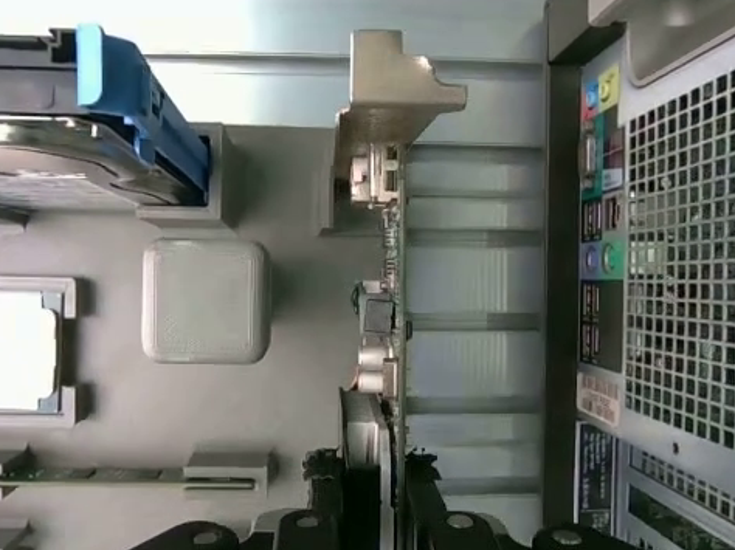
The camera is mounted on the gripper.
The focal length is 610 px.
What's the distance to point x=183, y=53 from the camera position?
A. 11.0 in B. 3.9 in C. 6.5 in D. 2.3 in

A

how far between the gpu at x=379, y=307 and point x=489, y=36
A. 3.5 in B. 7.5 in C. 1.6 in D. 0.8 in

B

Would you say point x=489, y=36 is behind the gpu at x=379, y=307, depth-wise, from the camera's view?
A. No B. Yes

B

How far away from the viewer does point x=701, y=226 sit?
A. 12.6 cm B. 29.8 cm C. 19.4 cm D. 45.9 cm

C

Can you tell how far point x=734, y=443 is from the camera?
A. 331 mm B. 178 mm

B

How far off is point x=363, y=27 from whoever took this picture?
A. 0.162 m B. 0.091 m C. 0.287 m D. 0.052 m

C

